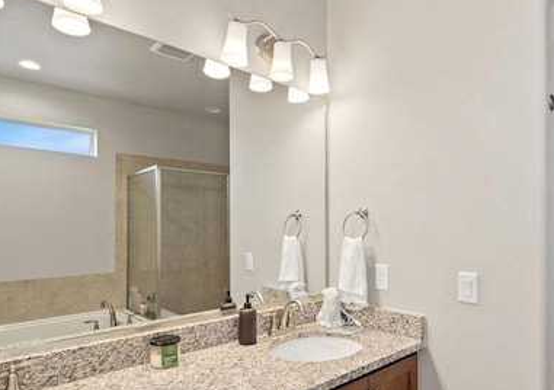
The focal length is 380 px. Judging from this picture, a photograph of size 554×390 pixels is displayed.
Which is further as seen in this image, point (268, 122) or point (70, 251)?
point (268, 122)

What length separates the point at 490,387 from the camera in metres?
1.31

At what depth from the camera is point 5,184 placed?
1.23 m

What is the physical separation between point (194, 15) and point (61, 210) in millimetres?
922

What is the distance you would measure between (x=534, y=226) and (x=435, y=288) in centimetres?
44

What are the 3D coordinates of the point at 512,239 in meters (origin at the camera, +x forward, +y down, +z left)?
(1.31, 0.16, -0.85)

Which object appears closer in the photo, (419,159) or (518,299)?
(518,299)

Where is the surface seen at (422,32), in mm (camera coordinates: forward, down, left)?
(1694, -671, -623)

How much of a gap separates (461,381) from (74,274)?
148 centimetres

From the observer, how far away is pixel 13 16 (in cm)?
129

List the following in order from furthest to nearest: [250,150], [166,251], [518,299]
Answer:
[250,150]
[166,251]
[518,299]

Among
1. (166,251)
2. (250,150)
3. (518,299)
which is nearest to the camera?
(518,299)

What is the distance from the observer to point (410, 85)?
5.59ft

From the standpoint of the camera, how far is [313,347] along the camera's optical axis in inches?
64.6

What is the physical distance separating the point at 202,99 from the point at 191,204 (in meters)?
0.45

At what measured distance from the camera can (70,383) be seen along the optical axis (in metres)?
1.14

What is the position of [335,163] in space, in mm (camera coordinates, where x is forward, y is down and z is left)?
(2004, -149, -308)

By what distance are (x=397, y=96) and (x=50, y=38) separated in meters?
1.33

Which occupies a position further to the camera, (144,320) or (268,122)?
(268,122)

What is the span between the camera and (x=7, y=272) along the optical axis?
1193 millimetres

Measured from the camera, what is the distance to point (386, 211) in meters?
1.74

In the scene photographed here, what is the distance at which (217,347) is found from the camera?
148 centimetres

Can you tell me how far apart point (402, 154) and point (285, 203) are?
0.61 m
